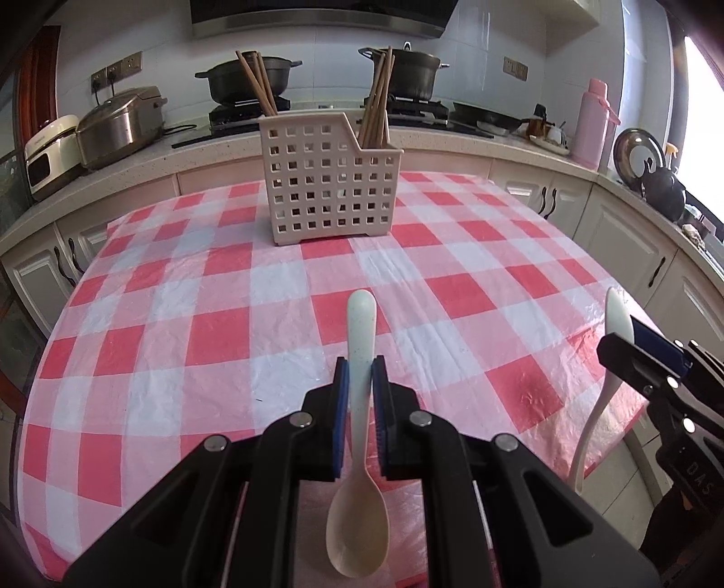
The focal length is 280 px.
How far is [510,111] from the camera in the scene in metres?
1.044

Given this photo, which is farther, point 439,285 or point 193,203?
point 193,203

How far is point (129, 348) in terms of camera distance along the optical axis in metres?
0.187

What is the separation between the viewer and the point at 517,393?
18.0 centimetres

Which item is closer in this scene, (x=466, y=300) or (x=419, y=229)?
(x=466, y=300)

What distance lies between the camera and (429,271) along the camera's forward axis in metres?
0.286

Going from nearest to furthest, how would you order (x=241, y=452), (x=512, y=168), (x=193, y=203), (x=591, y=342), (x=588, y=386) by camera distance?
(x=241, y=452) < (x=588, y=386) < (x=591, y=342) < (x=193, y=203) < (x=512, y=168)

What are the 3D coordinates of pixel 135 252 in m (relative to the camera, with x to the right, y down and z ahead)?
(-0.324, -0.065, 0.302)

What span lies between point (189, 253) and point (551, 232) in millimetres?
559

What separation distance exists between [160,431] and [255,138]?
1.551 ft

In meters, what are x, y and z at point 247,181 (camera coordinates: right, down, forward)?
(-0.222, -0.228, 0.484)

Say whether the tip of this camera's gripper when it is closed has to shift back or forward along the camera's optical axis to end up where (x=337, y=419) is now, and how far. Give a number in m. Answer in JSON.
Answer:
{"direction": "back", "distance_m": 0.048}

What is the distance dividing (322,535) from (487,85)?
153.3cm

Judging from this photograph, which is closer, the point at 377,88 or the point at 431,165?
the point at 377,88

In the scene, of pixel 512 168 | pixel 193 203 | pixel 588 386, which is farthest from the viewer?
pixel 512 168

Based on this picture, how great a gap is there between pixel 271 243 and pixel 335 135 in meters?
0.144

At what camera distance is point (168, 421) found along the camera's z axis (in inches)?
5.83

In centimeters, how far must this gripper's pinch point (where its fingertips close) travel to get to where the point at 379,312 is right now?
11.1

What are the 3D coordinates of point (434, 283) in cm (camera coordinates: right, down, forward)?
(7.3, -1.4, 27.2)

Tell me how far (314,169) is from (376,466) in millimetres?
262

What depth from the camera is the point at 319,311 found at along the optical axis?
0.236 metres

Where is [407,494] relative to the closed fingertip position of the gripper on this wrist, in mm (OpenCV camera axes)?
(27, 79, 0)

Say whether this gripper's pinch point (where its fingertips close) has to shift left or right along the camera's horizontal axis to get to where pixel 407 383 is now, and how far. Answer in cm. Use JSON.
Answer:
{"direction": "right", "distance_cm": 3.3}

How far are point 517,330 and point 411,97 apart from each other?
729 millimetres

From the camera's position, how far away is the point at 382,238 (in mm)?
333

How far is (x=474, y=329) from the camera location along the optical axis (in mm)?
228

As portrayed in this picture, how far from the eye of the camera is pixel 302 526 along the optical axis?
113 mm
